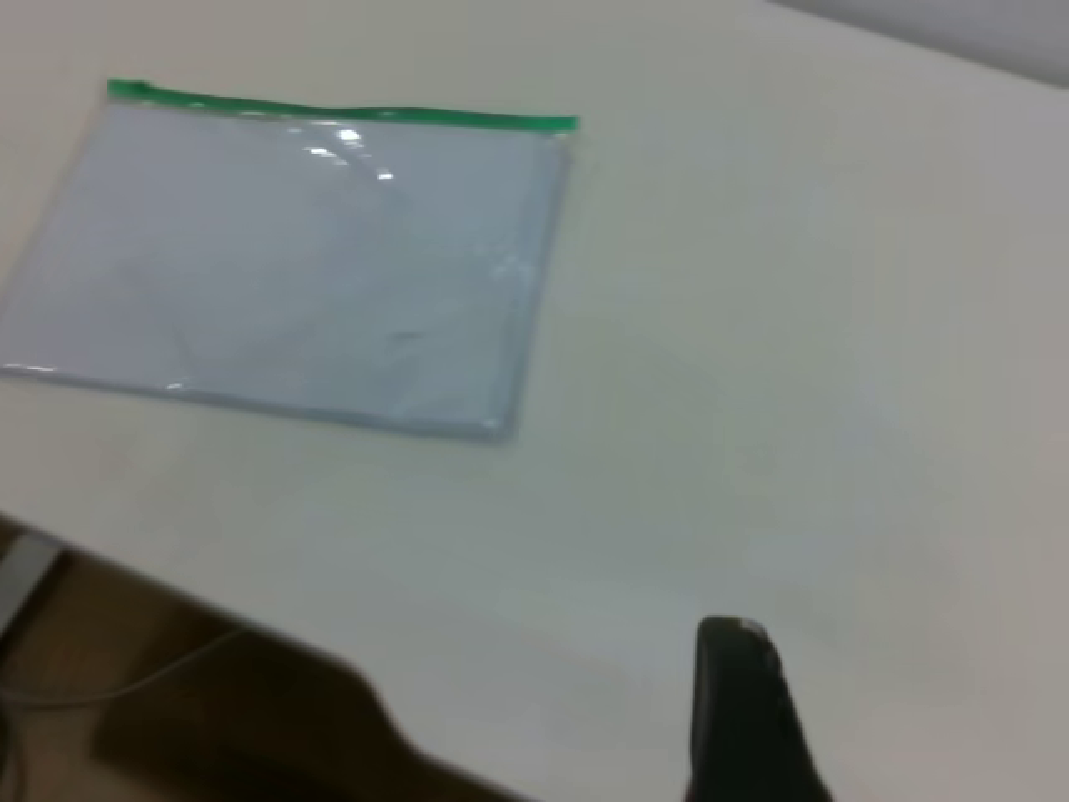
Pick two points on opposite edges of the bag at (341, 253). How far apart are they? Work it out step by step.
Actual size ~ 30.8 cm
Edge pixels: (47, 212), (541, 282)
Size in pixels = sqrt((541 - 47)**2 + (282 - 212)**2) = 499 px
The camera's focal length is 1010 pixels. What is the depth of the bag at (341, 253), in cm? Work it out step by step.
Distance = focal length * actual size / size in pixels = 1010 * 30.8 / 499 = 62.3 cm
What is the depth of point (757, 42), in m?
0.71
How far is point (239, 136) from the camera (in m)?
0.66
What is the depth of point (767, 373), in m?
0.59
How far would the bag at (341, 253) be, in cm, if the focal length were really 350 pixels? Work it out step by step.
Distance = focal length * actual size / size in pixels = 350 * 30.8 / 499 = 21.6 cm
